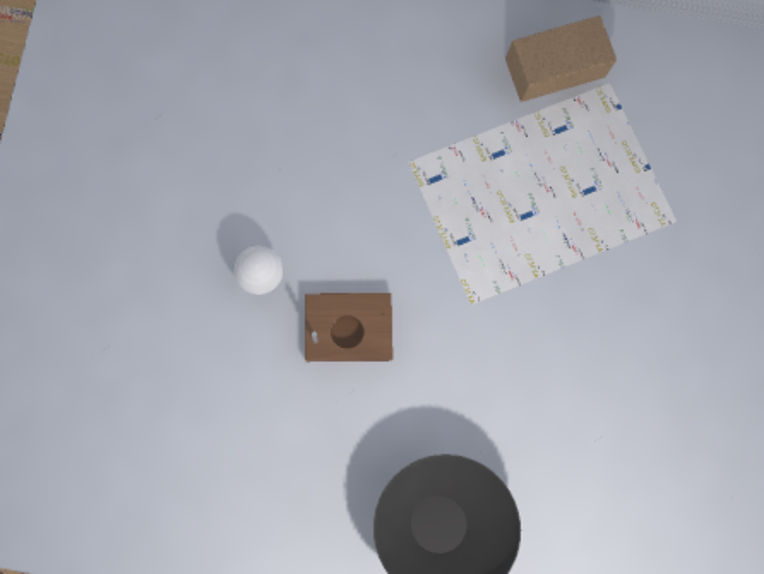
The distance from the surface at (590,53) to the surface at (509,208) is 0.223 m.
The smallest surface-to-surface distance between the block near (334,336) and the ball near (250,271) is 0.035 m.
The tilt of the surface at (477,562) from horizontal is 53 deg.
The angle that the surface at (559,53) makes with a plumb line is 90 deg.
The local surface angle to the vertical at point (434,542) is 89 deg.
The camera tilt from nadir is 12 deg.
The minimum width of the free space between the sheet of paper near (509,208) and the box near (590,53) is 0.009 m.
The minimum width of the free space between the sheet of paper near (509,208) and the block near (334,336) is 0.092 m.
